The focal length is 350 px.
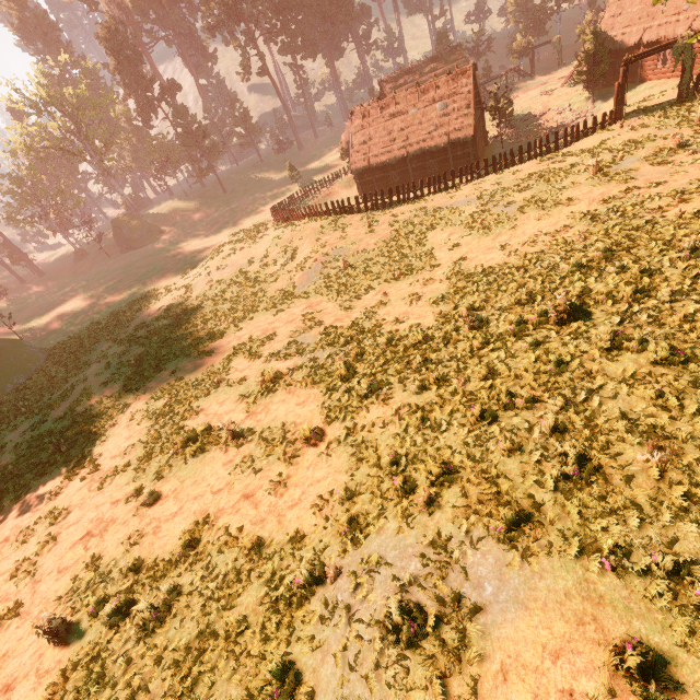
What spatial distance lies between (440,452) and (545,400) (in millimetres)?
2526

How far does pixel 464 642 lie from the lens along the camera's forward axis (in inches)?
181

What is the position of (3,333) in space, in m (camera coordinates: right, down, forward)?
(-39.78, -1.95, 40.22)

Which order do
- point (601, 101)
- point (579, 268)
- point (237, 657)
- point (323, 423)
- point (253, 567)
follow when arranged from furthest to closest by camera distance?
point (601, 101) → point (579, 268) → point (323, 423) → point (253, 567) → point (237, 657)

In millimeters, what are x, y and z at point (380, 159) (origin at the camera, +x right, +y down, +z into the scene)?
(3008, -19086, 35000)

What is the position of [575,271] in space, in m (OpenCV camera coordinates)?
(7.73, -2.68, 11.98)

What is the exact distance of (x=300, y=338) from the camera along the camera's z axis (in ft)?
55.9

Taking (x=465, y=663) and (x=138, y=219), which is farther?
(x=138, y=219)

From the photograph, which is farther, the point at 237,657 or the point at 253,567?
the point at 253,567

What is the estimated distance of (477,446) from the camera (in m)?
7.25

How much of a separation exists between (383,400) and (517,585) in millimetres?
5793

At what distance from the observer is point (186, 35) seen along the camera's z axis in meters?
66.1

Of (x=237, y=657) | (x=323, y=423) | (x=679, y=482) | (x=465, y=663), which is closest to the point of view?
(x=465, y=663)

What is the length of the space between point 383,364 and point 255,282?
15.5m

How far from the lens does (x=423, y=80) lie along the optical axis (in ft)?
158

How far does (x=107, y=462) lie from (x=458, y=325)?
576 inches

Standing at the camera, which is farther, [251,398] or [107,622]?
[251,398]

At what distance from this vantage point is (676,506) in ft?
15.9

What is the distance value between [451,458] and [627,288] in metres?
6.83

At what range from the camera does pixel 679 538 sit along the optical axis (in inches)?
181

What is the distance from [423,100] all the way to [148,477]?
37.6 metres

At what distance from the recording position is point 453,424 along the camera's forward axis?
8172mm

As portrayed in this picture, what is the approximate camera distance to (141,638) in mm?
7273
